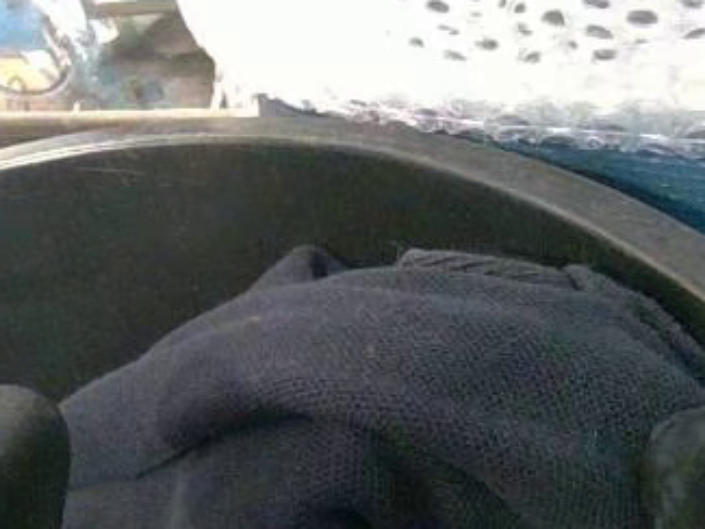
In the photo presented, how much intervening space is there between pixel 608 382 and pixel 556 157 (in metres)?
0.088

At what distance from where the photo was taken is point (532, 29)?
168 mm

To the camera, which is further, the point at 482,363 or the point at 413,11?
the point at 413,11

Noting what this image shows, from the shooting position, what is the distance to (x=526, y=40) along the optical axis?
17.0cm

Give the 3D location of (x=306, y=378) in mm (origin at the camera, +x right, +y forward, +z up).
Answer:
(-6, 120, -16)

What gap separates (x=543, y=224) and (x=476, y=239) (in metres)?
0.019

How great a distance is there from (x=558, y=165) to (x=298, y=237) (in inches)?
2.40

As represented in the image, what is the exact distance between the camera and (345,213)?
0.201 metres

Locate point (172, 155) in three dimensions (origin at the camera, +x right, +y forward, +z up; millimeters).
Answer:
(-43, 212, 26)

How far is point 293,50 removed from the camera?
0.203 metres

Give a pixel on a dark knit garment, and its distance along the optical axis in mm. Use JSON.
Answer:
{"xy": [406, 473], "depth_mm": 117}

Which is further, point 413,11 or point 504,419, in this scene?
point 413,11

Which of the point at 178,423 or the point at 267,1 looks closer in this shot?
the point at 178,423

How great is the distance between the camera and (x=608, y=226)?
0.153 metres

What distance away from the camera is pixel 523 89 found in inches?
7.02

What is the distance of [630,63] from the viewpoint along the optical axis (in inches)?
6.43

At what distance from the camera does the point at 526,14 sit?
0.166 meters

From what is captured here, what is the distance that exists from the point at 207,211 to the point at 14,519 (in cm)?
14.2
